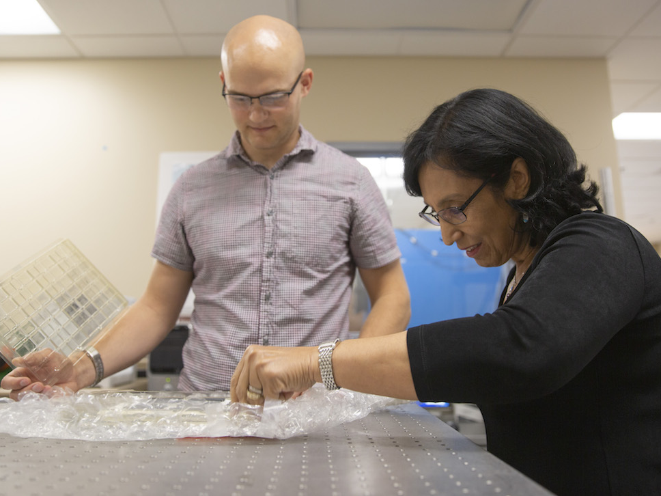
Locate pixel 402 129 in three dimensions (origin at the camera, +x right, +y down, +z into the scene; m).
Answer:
(0.42, -0.70, 2.98)

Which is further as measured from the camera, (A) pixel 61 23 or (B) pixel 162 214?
(A) pixel 61 23

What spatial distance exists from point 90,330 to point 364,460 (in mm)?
727

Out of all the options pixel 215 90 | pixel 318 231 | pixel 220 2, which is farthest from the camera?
pixel 215 90

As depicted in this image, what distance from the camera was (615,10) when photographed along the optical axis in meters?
2.61

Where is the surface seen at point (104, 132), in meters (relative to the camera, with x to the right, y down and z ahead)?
(-1.30, -0.67, 2.89)

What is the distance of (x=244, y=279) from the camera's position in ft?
3.95

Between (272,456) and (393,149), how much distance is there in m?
2.56

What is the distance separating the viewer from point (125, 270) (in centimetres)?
279

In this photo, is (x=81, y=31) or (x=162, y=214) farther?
(x=81, y=31)

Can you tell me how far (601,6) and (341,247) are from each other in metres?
2.24

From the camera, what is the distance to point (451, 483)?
19.6 inches

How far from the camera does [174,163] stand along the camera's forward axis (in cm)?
286

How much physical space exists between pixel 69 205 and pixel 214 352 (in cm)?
209

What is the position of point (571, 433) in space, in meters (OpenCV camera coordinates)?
(0.31, 0.24, 0.66)

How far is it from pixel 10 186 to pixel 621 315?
3.14m

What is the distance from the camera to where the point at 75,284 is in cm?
104

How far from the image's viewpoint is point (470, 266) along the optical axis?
2.95 m

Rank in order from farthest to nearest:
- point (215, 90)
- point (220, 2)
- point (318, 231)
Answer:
point (215, 90), point (220, 2), point (318, 231)

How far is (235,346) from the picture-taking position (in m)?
1.18

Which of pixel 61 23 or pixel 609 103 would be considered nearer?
pixel 61 23

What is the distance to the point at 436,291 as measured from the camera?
9.59 feet

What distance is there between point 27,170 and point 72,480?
2.85 m
